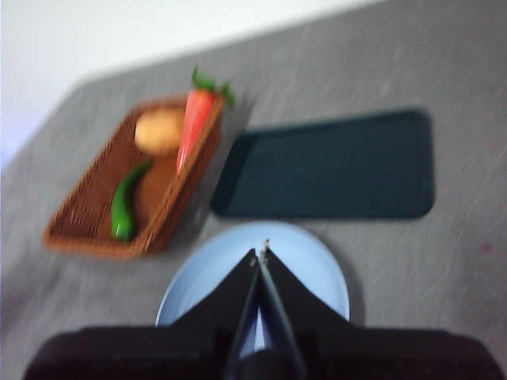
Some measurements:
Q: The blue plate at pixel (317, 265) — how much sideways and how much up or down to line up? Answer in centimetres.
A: Right 5.9 centimetres, then down 13.1 centimetres
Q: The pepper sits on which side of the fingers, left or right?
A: Left
